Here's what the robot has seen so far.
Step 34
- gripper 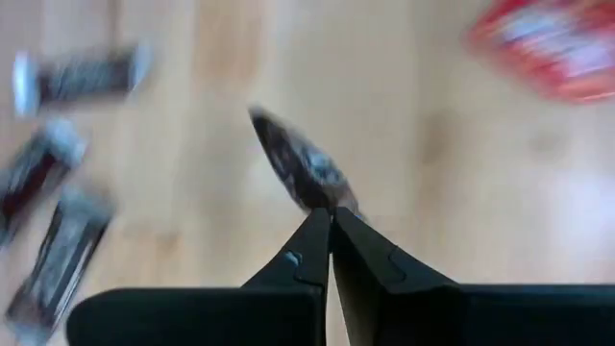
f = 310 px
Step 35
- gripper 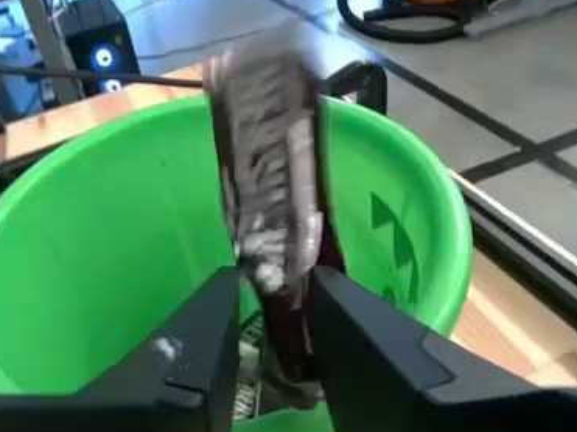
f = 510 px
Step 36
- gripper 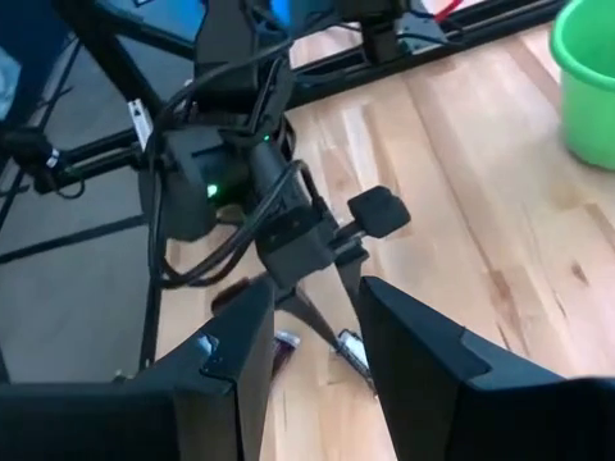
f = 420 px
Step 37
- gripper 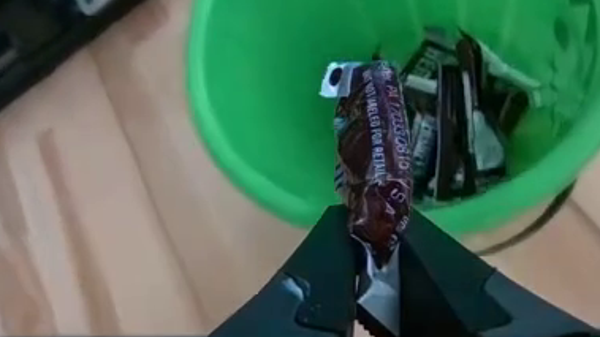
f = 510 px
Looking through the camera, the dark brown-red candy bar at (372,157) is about 10 cm away.
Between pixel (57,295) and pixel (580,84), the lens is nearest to pixel (580,84).
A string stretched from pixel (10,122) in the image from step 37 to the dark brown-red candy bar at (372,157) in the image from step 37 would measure 42 cm.
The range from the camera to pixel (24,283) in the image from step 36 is 188 cm.
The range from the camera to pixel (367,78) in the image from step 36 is 62 cm.
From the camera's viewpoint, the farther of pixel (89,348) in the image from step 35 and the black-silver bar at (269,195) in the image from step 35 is pixel (89,348) in the image from step 35.
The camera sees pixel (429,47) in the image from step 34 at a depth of 18 cm.
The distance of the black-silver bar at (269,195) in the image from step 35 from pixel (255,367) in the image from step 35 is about 4 cm.
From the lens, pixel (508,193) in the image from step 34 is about 18 cm away.
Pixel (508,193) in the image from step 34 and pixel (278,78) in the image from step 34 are 15 cm apart.
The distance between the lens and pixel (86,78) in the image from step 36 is 273 cm.
